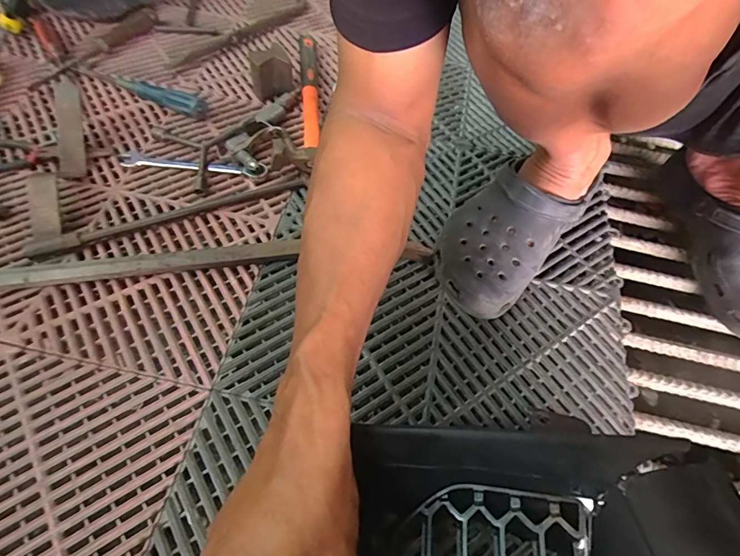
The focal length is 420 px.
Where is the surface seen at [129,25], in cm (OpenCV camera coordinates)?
(-37.1, -38.9, 64.4)

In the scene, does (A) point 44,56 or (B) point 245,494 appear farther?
(A) point 44,56

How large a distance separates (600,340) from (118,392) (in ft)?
1.579

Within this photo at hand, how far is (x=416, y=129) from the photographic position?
31.0 cm

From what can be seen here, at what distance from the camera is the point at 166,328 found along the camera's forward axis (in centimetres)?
41.4

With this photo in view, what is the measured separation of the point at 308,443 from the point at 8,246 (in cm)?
44.1

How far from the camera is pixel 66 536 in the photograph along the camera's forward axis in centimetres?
32.2

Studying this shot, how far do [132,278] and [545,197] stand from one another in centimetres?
43.3

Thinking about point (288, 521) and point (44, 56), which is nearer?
point (288, 521)

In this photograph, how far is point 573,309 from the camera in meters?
0.460

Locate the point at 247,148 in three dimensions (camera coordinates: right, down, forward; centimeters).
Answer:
(-15.4, -16.2, 52.5)

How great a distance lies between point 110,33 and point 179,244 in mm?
436

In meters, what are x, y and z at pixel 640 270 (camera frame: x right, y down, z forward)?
(0.338, -0.009, 0.520)

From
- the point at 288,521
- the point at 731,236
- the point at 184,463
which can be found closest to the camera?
the point at 288,521

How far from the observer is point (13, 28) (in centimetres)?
65.9

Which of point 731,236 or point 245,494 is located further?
point 731,236

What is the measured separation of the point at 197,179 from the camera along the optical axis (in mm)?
495

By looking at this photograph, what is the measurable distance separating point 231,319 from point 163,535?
0.188 m

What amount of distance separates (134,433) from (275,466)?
20.2 centimetres

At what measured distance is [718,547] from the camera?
0.222 m

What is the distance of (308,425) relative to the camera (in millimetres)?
237

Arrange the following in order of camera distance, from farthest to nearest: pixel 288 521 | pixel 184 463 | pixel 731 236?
pixel 731 236 > pixel 184 463 > pixel 288 521

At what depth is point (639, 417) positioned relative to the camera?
0.423 metres
